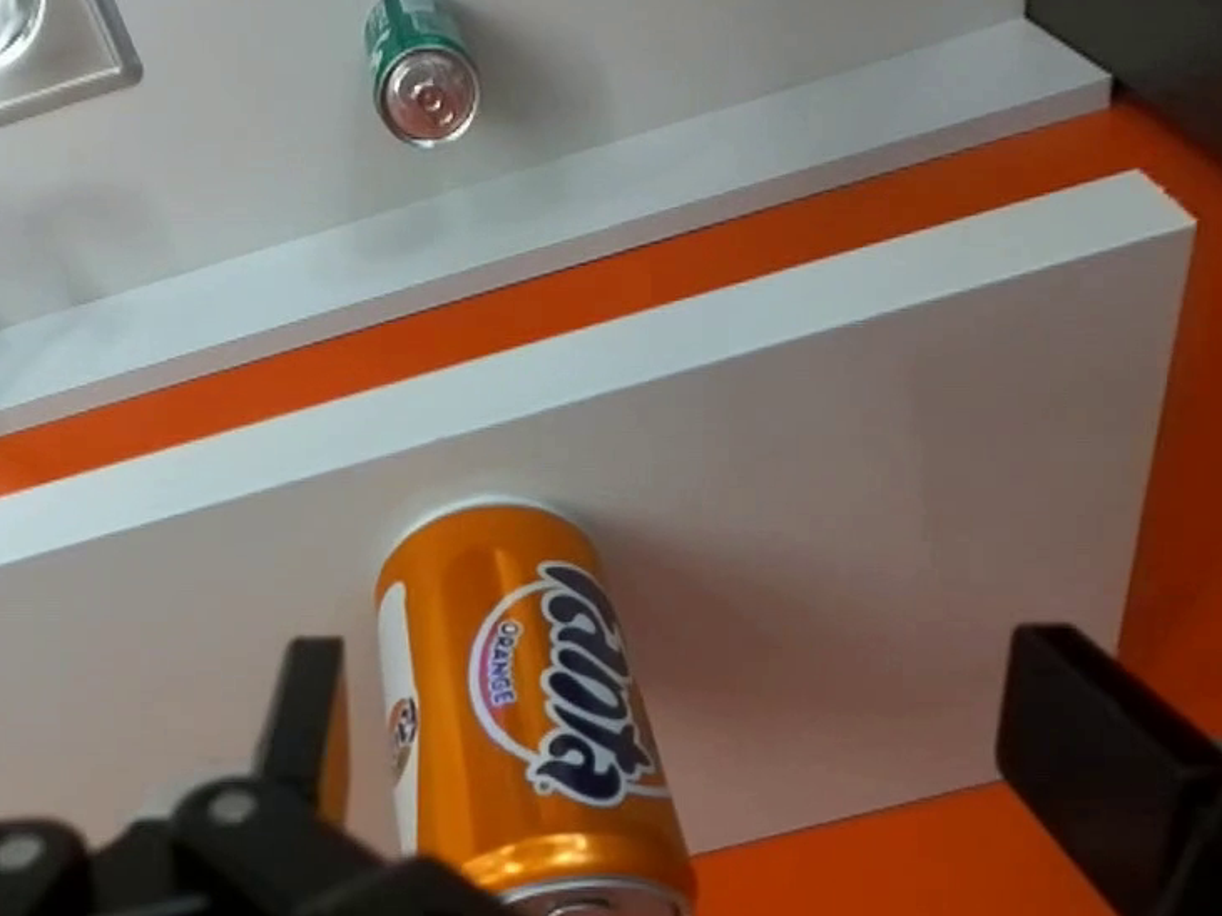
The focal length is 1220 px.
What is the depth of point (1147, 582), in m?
0.449
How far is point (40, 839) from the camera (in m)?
0.109
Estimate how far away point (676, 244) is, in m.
0.702
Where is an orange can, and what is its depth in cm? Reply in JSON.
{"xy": [535, 799], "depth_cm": 22.7}
